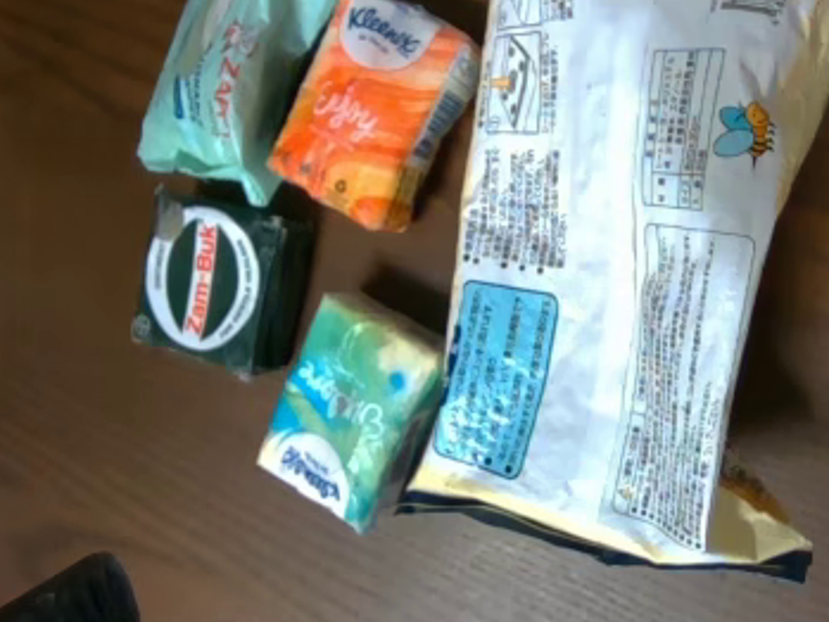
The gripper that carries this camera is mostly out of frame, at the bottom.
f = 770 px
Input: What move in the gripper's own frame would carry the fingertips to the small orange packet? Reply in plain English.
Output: 0.041 metres to the left, 0.032 metres up and 0.196 metres forward in the gripper frame.
